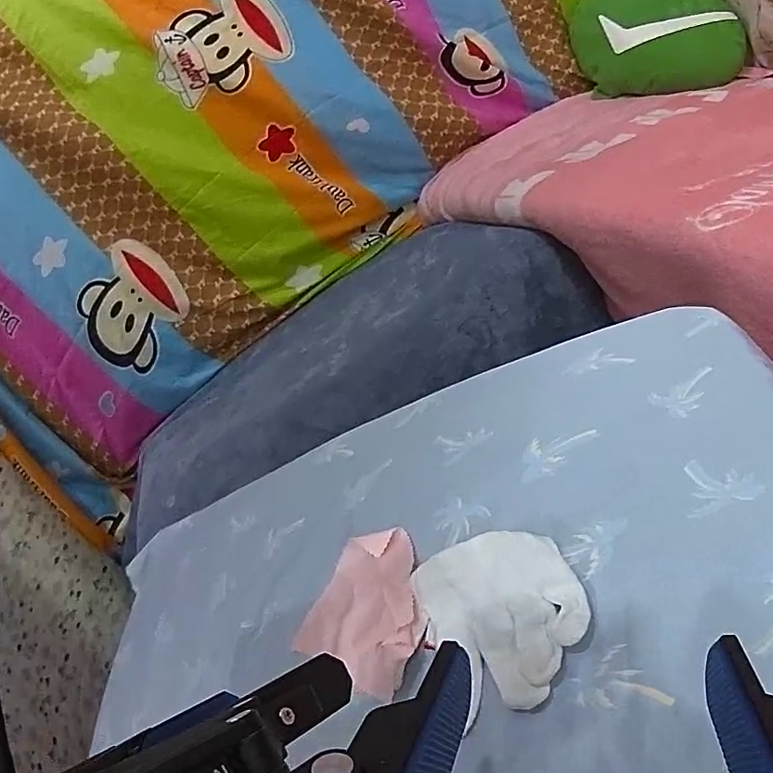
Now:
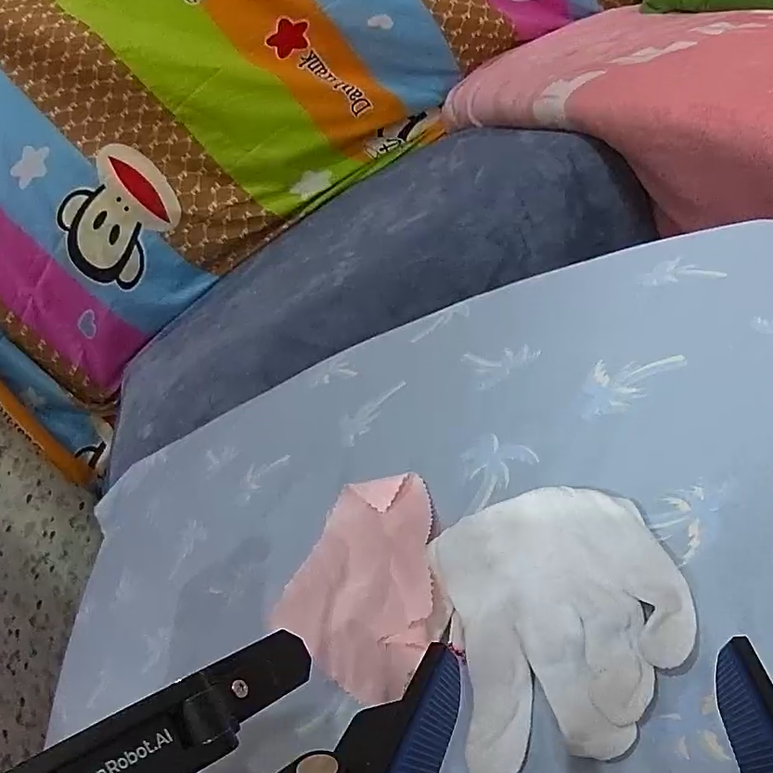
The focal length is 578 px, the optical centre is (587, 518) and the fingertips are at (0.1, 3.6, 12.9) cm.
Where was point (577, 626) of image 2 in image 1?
[510, 623]
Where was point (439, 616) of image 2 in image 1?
[419, 623]
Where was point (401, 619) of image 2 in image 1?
[392, 628]
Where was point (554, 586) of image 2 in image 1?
[495, 597]
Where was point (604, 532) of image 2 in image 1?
[529, 559]
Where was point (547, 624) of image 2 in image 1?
[491, 623]
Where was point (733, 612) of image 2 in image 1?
[618, 607]
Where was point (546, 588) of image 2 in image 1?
[489, 599]
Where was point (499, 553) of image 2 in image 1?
[458, 577]
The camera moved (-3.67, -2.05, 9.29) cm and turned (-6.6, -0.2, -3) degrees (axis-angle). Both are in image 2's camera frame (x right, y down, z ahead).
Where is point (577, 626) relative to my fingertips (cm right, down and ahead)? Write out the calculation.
Same point in image 1: (510, 623)
Lens distortion: small
With the camera's turn undone = (510, 623) rotated by (6.6, 0.2, 3) degrees = (510, 551)
Shift in y = 551 − 626 = -75 px
Pixels from centre = 551 − 518 = 33 px
Depth = (focal length × move down − pixels from centre × move ahead) / shift = (578 × (-2.05) − 33 × 9.29) / (-75) = (-1184.9 − 306.57) / (-75) = -1491.47 / (-75) = 19.9 cm
Right of the camera = (x − centre x) × depth / focal length = (577 − 587) × 19.9 / 578 = -0.3 cm
Down from the camera = (y − centre y) × depth / focal length = (626 − 518) × 19.9 / 578 = 3.7 cm
Offset = (right, down, depth) − fingertips = (-0.3, 3.7, 19.9) − (0.1, 3.6, 12.9) = (-0.4, 0.1, 7.0) cm
Between the fingers? no
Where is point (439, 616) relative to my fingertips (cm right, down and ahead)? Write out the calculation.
Same point in image 1: (419, 623)
Lens distortion: small
With the camera's turn undone = (419, 623) rotated by (6.6, 0.2, 3) degrees = (420, 547)
Shift in y = 547 − 616 = -69 px
Pixels from centre = 547 − 518 = 29 px
Depth = (focal length × move down − pixels from centre × move ahead) / shift = (578 × (-2.05) − 29 × 9.29) / (-69) = (-1184.9 − 269.41) / (-69) = -1454.31 / (-69) = 21.1 cm
Right of the camera ≈ -5.6 cm
Down from the camera ≈ 3.7 cm
Offset = (right, down, depth) − fingertips = (-5.6, 3.7, 21.1) − (0.1, 3.6, 12.9) = (-5.7, 0.1, 8.2) cm
Between the fingers? no
